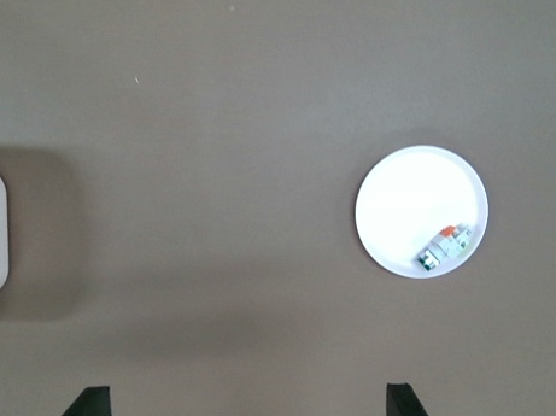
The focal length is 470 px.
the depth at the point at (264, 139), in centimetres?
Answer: About 67.0 centimetres.
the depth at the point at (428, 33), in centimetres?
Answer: About 65.5 centimetres.
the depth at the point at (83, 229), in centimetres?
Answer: About 68.5 centimetres.
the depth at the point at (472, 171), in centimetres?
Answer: About 64.9 centimetres.
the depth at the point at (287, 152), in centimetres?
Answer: About 67.0 centimetres.
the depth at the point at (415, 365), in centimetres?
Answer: About 68.4 centimetres.
